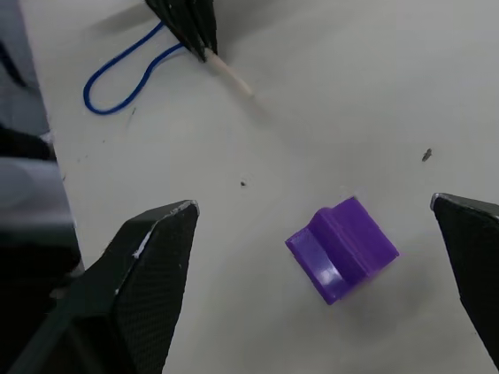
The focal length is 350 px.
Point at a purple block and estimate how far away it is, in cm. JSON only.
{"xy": [342, 248], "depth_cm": 12.0}
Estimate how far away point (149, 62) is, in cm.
19.8
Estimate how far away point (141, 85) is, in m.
0.191
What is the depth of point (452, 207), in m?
0.092
